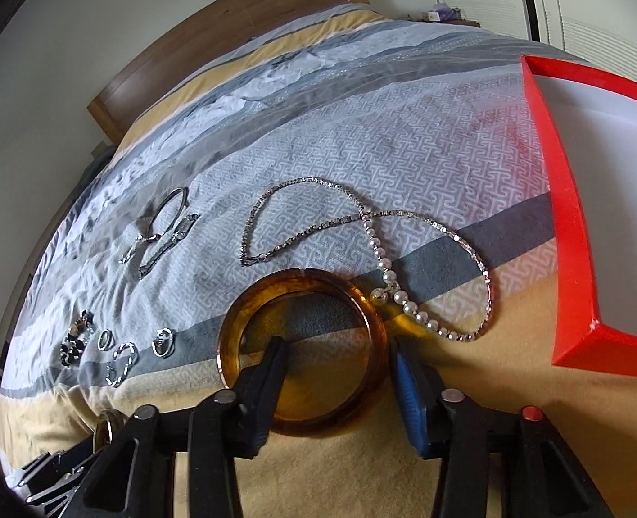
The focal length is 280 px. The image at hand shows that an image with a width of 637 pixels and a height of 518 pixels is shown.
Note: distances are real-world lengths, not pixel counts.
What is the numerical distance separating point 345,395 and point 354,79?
327mm

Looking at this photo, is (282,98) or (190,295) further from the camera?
(282,98)

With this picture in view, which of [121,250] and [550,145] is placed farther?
[121,250]

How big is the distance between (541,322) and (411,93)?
20.6 cm

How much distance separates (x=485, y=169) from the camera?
0.403 feet

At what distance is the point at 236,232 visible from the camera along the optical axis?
173 millimetres

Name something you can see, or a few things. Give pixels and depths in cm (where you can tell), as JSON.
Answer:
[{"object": "red tray", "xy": [565, 245], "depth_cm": 7.1}, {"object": "wooden headboard", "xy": [206, 42]}, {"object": "amber bangle", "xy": [302, 352]}]

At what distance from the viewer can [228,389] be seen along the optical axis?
2.93 inches

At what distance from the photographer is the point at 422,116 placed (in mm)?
170

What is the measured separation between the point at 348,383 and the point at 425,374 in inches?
1.27

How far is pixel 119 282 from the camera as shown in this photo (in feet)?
0.733

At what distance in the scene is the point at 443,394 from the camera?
0.217ft

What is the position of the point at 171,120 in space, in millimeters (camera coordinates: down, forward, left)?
(-541, 874, 579)

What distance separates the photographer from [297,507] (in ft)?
0.223

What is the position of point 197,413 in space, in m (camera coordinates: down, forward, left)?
(0.042, 0.062, 0.034)

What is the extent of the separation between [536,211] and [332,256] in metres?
0.100

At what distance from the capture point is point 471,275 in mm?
97

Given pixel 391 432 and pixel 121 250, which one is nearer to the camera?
pixel 391 432
